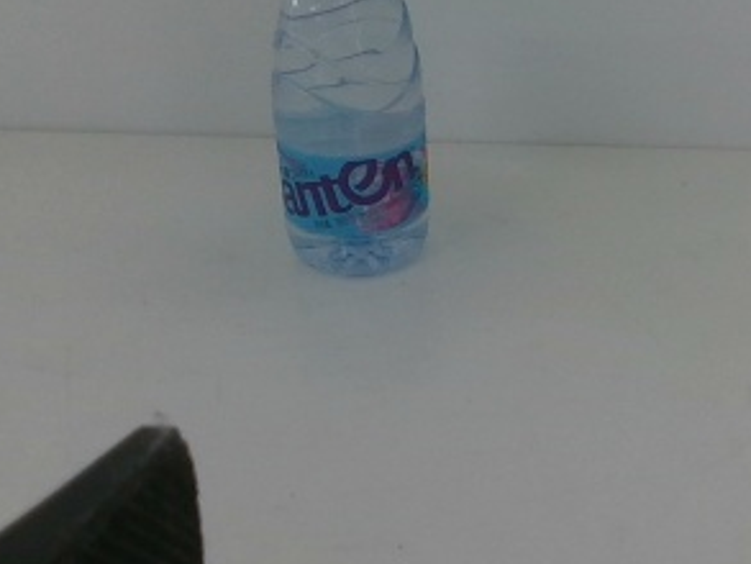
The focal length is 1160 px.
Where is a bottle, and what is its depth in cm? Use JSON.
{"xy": [347, 88], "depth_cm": 48.0}
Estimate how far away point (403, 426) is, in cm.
42.0
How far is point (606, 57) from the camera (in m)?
0.624
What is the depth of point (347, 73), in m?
0.478
